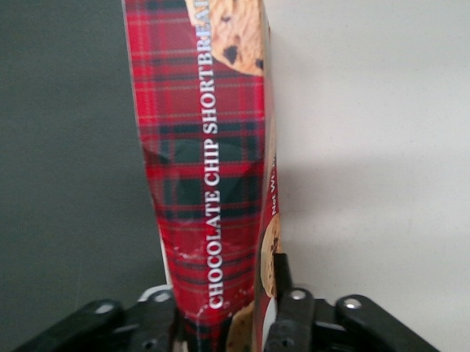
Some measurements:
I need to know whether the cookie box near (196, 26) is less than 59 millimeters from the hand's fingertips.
No.
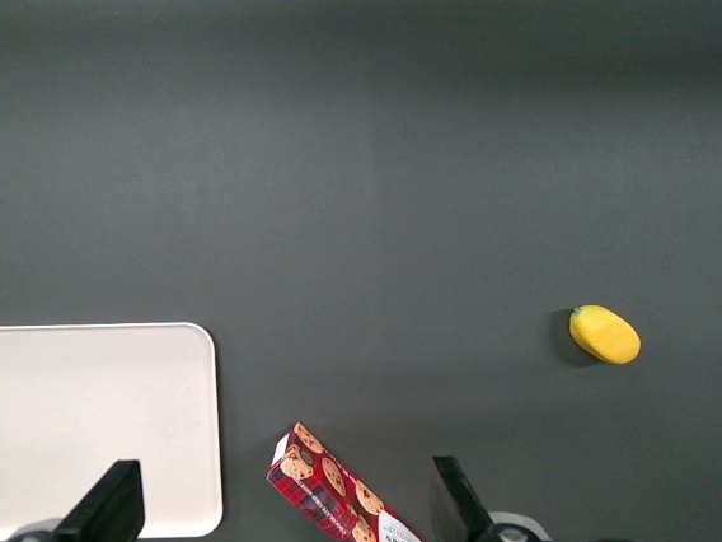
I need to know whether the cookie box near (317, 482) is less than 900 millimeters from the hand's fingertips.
Yes.
